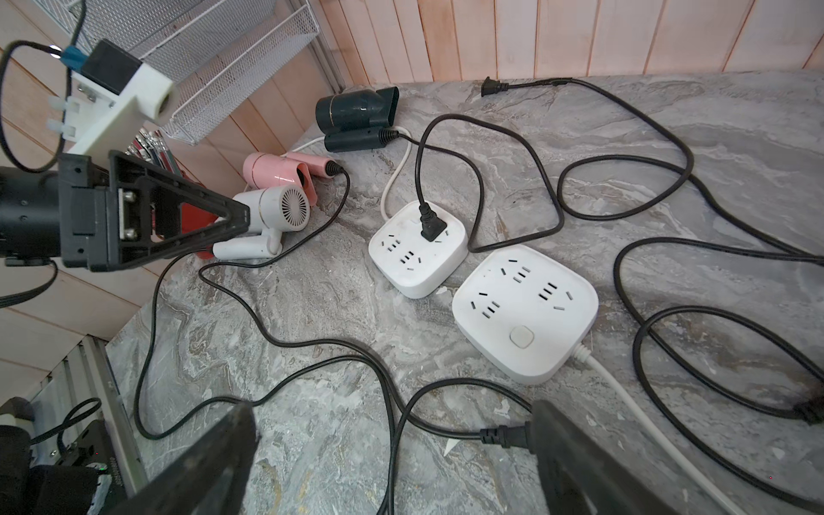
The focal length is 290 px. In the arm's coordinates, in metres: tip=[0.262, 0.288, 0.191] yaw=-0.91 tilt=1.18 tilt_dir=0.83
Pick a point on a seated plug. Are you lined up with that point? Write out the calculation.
Seated plug: pixel (431, 222)
Spot straight below the gripper: (480, 469)
Error right in the image ≈ -0.010 m
Error up in the image ≈ 0.198 m
Image right, in the arm's axes = (cos(yaw), sin(yaw)) = (cos(-0.91), sin(-0.91)) = (0.614, -0.790)
Image up, in the arm's axes = (-sin(yaw), cos(yaw)) = (0.790, 0.614)
Move = error right × image right + error up × image up = -0.010 × (0.614, -0.790) + 0.198 × (0.790, 0.614) = (0.150, 0.129) m
Target = tip + move = (0.262, 0.288) + (0.150, 0.129) = (0.412, 0.417) m
Length of the move = √(0.150² + 0.129²) = 0.198 m
Lined up (within 0.02 m)? 0.198 ≥ 0.02, so no
